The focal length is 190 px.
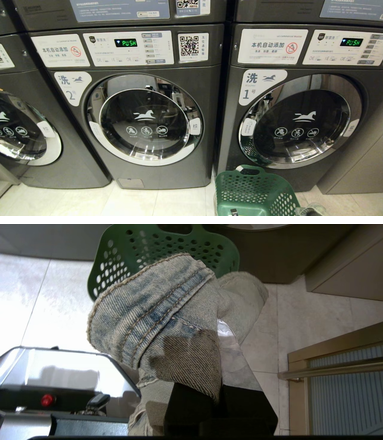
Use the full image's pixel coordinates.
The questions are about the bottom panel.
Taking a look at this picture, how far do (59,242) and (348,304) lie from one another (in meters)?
1.238

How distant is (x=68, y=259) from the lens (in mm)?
838

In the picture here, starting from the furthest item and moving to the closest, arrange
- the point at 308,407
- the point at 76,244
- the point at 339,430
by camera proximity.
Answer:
the point at 76,244 → the point at 308,407 → the point at 339,430

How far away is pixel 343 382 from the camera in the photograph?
0.509 m

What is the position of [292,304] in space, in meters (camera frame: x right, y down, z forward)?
(0.441, -0.118, 0.859)

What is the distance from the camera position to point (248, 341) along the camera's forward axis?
2.641 ft

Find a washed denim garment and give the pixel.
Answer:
[158, 322]

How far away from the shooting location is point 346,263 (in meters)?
0.679

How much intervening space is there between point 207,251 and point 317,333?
1.954 feet

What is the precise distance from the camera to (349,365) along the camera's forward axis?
1.329 ft

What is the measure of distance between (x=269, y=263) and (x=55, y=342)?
2.886ft

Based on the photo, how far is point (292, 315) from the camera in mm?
849

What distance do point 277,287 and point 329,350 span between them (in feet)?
1.311

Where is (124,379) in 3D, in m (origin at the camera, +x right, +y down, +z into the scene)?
(-0.178, 0.125, 0.522)

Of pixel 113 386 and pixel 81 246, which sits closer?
pixel 113 386

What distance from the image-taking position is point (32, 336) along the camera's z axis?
2.560 ft

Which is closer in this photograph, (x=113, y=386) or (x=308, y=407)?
(x=113, y=386)

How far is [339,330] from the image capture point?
855mm
